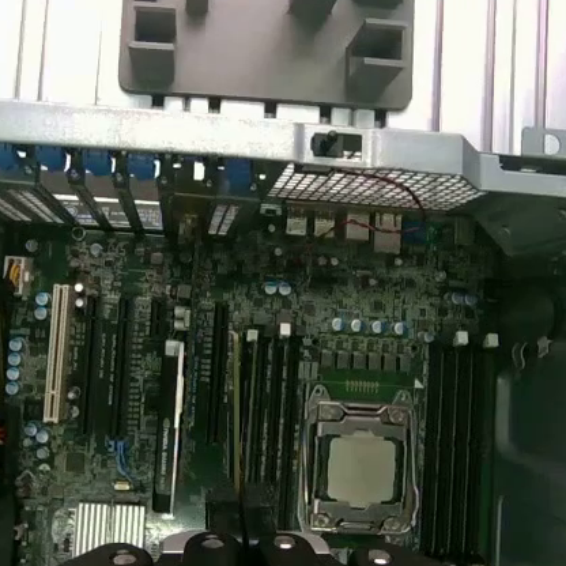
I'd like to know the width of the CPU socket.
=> Probably around 7.4cm.
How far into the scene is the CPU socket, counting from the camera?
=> Roughly 34.3cm from the viewpoint.
